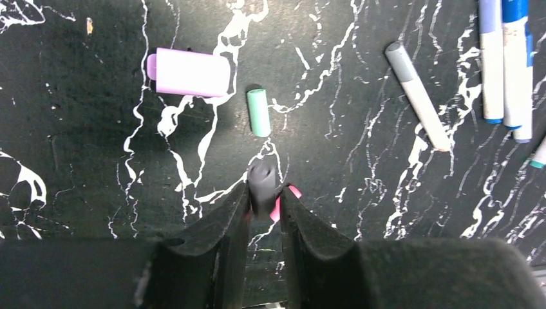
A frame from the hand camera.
Teleop check — nudging the hand 6.4 cm forward, would it still be short of the slim white pen located at <395, 53>?
yes

Teleop check — nudging the hand 30 cm forward, would it still be short of the blue pen cap located at <494, 19>?
no

Teleop check — nudging the hand 10 cm forward, would it still be short of the teal-green cap located at <256, 96>?
no

Give the horizontal offset in the image from the fingertips to the teal-green cap located at <256, 96>. I need it in cm. Reply in plain English.
Probably 0.6 cm to the left.

